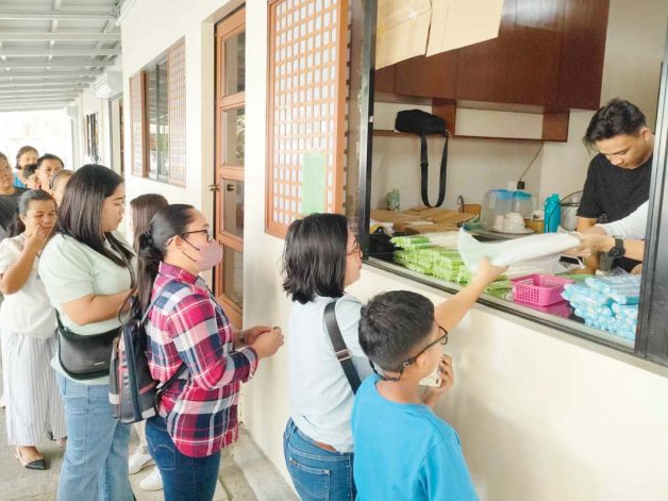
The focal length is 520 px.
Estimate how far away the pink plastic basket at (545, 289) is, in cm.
136.7
